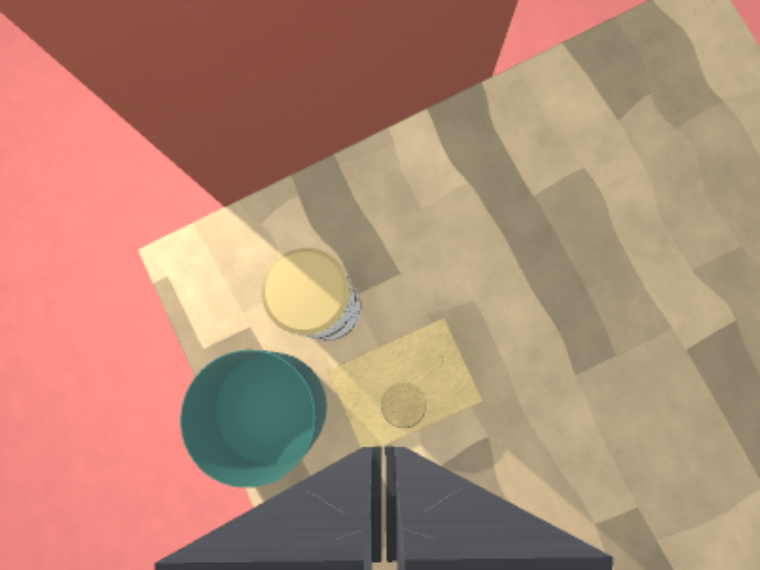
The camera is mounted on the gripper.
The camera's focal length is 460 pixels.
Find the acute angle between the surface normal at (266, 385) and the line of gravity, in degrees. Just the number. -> 0
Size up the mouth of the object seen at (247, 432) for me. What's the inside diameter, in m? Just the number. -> 0.11
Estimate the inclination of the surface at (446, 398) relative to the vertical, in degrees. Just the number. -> 90
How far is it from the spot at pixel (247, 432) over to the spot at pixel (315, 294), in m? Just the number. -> 0.19
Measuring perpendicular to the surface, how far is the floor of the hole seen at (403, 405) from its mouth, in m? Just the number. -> 0.01
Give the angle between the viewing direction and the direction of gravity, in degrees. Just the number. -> 9
